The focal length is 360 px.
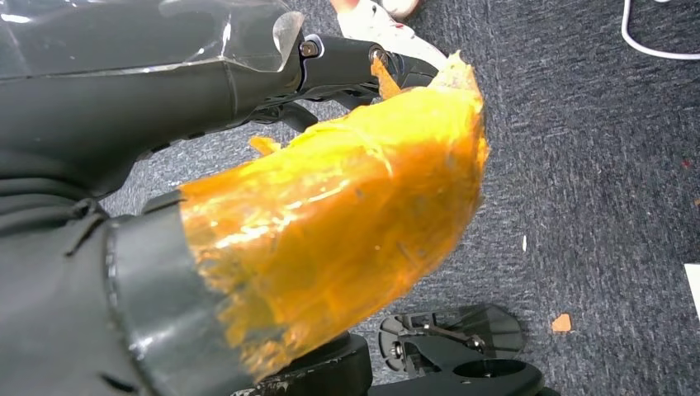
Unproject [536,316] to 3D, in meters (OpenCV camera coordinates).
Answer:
(0.314, 0.196, 0.601)

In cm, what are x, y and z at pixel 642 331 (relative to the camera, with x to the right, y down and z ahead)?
(44.4, 19.9, 53.7)

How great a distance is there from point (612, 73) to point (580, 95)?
0.06 meters

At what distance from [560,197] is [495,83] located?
0.25 meters

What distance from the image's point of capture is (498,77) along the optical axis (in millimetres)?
688

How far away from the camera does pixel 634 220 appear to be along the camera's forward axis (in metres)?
0.56

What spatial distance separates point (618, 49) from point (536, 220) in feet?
1.06

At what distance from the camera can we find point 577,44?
632mm

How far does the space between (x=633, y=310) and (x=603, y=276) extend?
61 mm

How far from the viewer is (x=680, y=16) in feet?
1.87

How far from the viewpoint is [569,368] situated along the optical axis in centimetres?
57.1

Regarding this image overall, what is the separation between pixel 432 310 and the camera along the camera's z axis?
2.224ft

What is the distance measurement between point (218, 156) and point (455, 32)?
67.5cm

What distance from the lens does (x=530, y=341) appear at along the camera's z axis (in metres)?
0.60

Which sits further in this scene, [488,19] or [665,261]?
[488,19]

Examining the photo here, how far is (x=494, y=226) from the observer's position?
2.138 feet

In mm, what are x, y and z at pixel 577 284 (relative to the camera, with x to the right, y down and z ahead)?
(372, 137, 581)

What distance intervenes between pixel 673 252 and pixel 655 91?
258 mm

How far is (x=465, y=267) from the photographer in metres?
0.66
